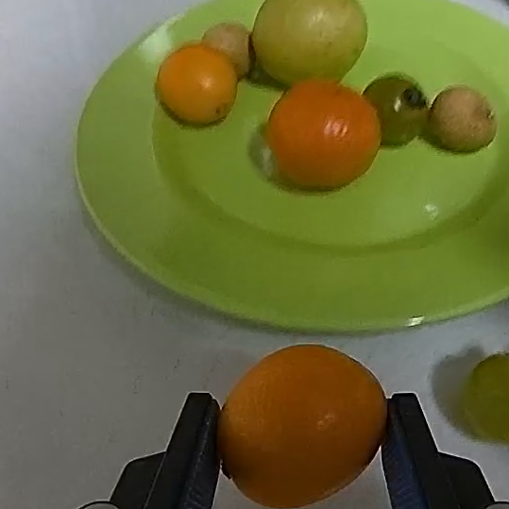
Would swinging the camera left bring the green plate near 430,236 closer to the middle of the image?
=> no
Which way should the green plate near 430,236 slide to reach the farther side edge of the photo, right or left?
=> left
